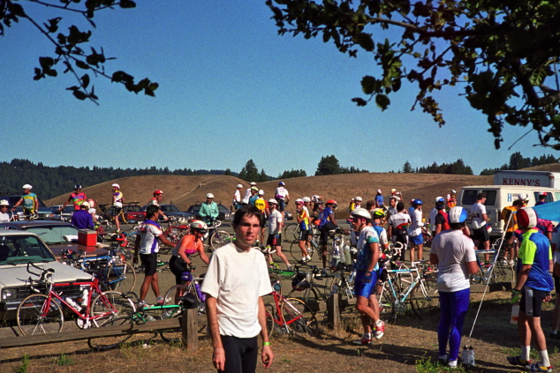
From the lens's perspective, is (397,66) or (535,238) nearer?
(397,66)

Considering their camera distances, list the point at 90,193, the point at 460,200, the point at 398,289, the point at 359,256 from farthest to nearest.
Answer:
1. the point at 90,193
2. the point at 460,200
3. the point at 398,289
4. the point at 359,256

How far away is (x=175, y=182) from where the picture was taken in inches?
2901

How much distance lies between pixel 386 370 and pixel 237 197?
19.4 metres

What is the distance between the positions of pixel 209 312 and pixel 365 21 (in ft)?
7.80

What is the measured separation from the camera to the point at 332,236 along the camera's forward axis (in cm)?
1479

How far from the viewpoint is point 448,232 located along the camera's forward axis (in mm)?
8120

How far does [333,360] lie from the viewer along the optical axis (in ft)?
28.3

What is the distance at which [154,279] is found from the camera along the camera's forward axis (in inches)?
452

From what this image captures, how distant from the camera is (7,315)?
9.35m

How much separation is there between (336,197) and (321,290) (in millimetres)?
49050

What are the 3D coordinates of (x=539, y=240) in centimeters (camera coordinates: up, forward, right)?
(-62, 751, 300)

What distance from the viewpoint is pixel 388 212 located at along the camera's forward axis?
24.6 meters

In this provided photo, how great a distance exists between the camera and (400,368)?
26.7 feet

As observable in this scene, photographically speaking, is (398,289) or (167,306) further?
(398,289)

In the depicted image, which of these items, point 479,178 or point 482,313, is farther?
point 479,178

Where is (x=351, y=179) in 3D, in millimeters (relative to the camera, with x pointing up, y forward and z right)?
(806, 74892, 8160)

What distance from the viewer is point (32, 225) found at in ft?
45.5

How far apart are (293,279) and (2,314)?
426 centimetres

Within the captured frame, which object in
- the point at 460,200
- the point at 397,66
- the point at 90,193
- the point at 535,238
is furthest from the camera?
the point at 90,193

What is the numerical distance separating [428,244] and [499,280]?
1116cm

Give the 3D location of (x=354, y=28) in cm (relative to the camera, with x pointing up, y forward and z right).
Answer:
(77, 317, 36)

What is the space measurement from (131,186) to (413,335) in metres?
63.5
